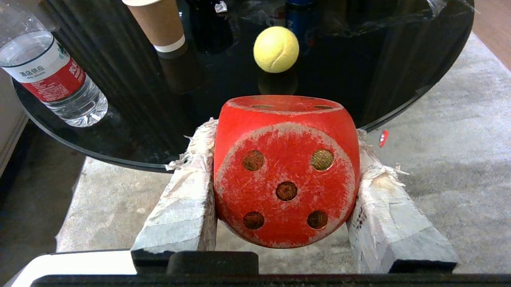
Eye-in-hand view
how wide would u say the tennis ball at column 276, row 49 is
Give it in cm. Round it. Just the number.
6
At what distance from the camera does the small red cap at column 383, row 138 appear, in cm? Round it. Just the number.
79
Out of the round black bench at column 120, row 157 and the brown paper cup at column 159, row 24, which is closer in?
round black bench
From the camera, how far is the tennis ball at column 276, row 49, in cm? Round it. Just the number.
35
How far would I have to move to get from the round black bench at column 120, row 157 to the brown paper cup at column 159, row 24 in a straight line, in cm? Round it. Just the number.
22
